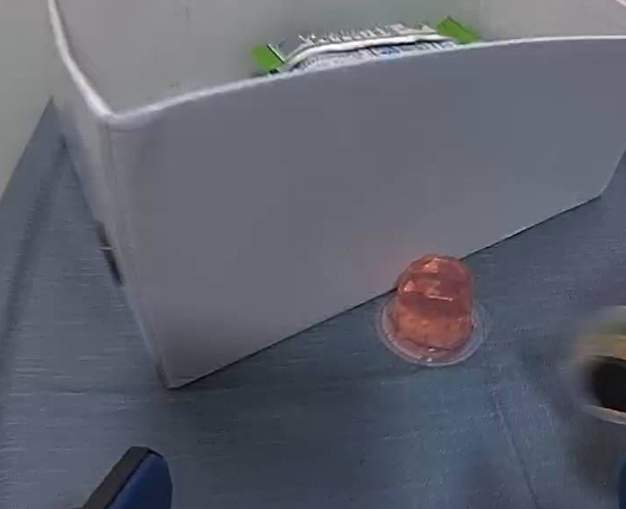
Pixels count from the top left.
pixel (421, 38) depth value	33.4 cm
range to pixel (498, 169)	22.4 cm
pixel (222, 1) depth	31.2 cm
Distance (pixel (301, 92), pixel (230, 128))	2.1 cm
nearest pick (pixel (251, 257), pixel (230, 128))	pixel (230, 128)
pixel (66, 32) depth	27.3 cm
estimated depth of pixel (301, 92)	14.3 cm
